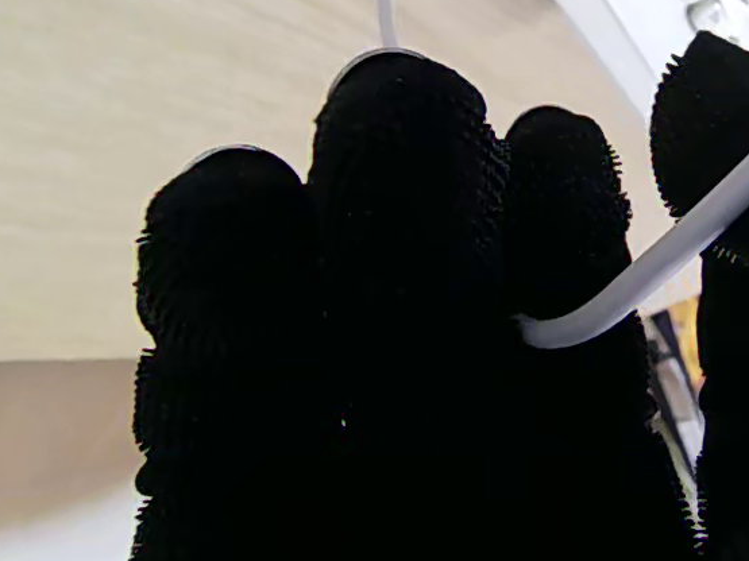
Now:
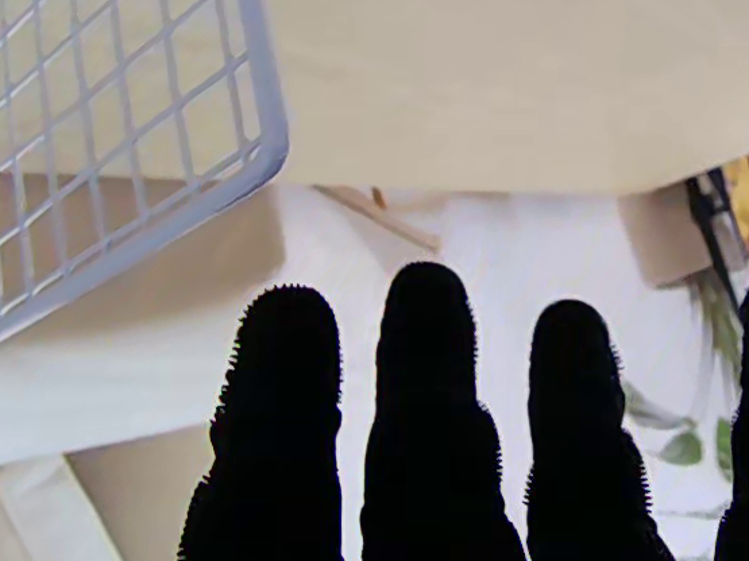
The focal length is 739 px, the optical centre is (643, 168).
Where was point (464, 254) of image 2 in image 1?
hidden
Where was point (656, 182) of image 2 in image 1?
hidden
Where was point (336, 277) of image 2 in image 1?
hidden
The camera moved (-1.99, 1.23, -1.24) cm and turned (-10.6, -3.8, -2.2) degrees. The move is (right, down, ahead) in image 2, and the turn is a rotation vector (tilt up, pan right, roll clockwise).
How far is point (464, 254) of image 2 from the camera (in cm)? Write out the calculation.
In image 1: hidden, so can't triangulate
Depth by eye ≈ 74.0 cm
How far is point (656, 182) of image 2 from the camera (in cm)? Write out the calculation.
In image 1: hidden, so can't triangulate
Depth by eye ≈ 94.4 cm
